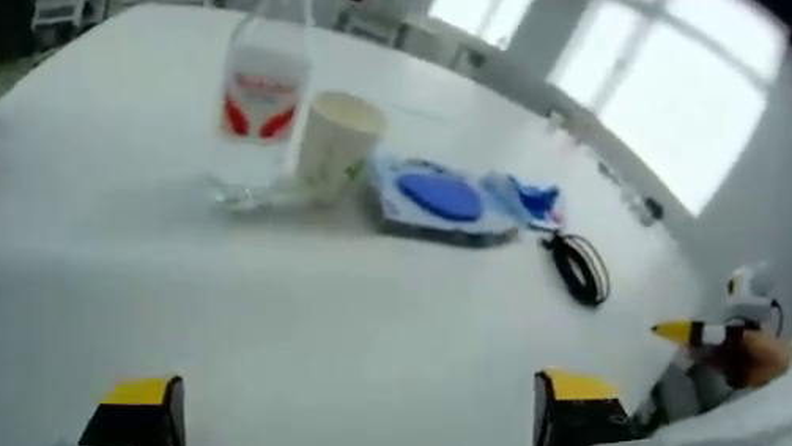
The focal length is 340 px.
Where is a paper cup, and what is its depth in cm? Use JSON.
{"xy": [328, 133], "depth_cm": 23.2}
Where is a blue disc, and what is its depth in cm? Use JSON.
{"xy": [444, 196], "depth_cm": 34.8}
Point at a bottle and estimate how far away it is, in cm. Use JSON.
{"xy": [270, 62], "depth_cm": 17.1}
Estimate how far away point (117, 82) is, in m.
0.322
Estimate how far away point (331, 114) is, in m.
0.257
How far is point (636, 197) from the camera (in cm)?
108.0
